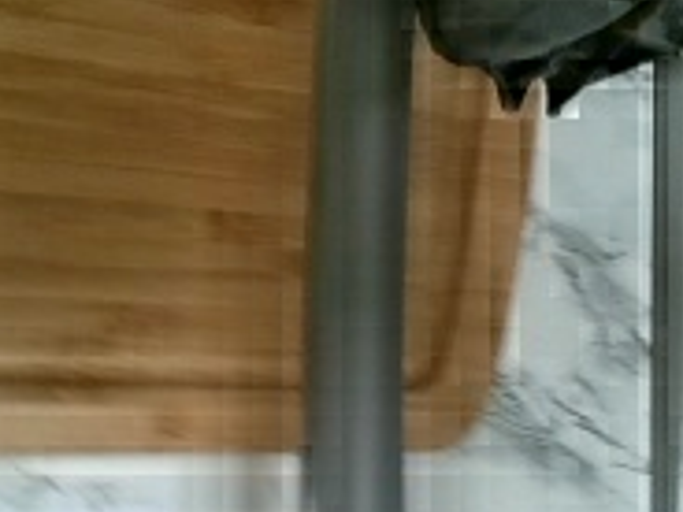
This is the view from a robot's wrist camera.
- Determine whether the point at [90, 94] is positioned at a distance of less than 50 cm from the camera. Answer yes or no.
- yes
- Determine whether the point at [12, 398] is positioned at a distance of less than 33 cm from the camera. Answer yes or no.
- yes
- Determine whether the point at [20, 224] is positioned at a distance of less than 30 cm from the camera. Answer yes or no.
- yes
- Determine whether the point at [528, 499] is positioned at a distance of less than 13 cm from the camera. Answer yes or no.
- no
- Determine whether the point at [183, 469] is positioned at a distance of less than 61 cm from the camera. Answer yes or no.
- yes
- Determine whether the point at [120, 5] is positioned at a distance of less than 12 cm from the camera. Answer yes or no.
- no
